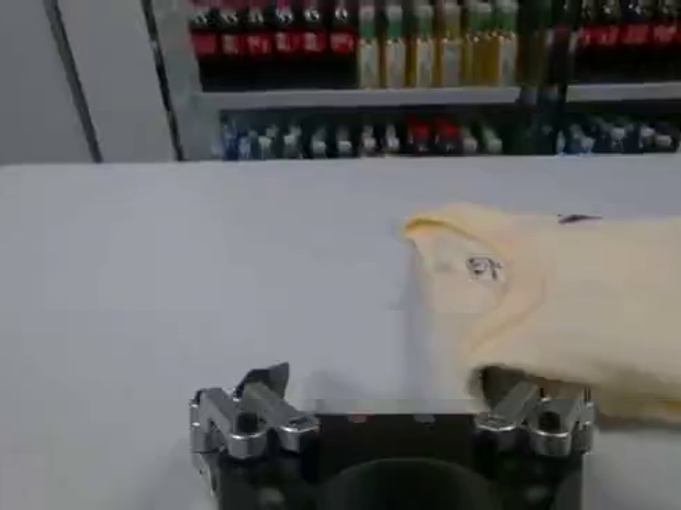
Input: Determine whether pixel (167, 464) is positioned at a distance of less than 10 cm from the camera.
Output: No.
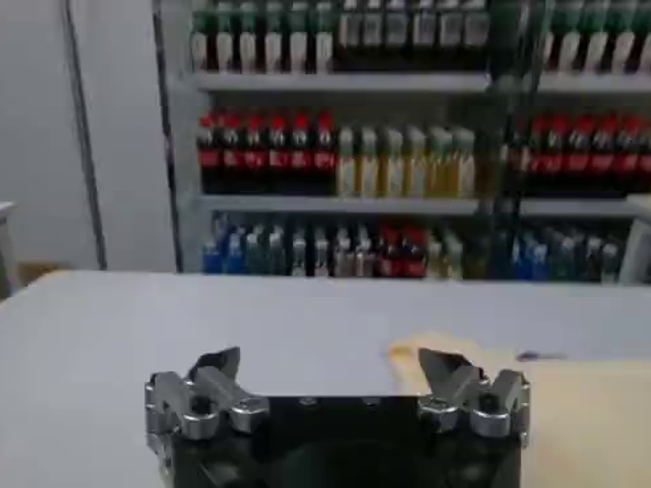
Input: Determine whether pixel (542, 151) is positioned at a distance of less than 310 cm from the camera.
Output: Yes.
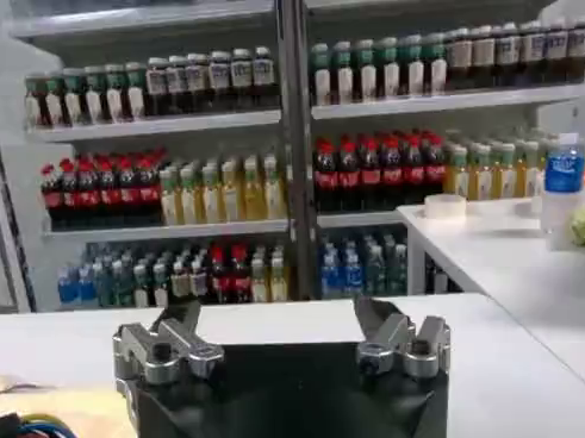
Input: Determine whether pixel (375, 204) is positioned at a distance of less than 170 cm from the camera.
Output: Yes.
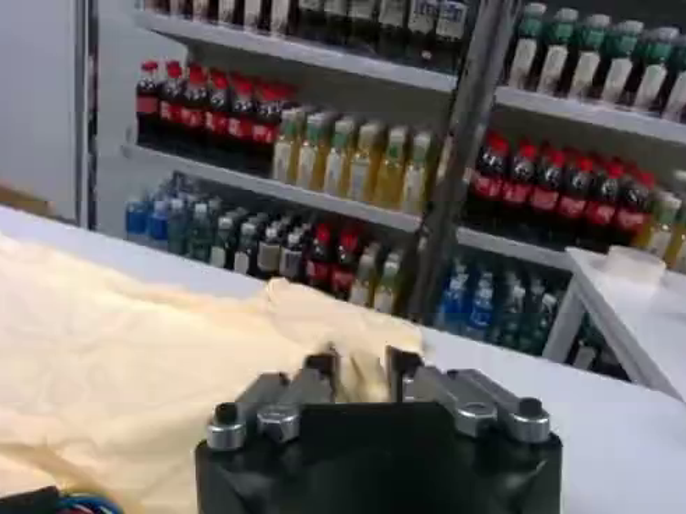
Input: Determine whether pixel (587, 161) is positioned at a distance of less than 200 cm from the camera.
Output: Yes.
